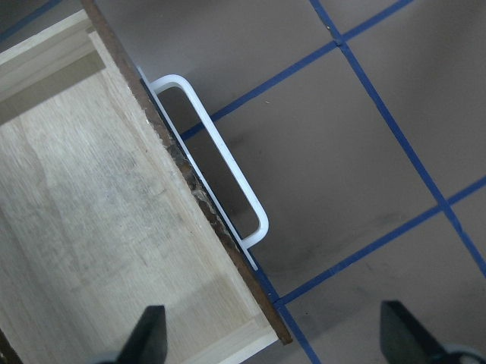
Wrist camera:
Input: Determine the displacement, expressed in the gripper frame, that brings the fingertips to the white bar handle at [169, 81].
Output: left: 7.7 cm, up: 13.0 cm and forward: 15.4 cm
